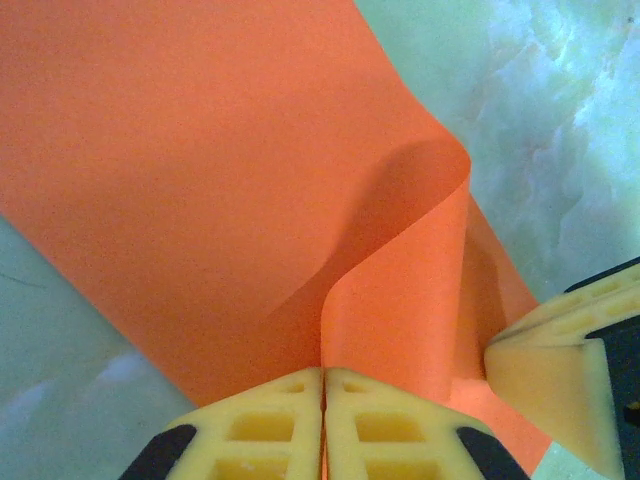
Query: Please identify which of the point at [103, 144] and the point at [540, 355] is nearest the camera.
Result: the point at [103, 144]
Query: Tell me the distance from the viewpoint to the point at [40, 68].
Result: approx. 7.6 centimetres
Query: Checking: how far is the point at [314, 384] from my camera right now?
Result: approx. 8.0 centimetres
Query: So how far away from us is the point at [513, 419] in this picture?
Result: approx. 13.2 centimetres
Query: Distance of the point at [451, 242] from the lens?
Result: approx. 11.9 centimetres
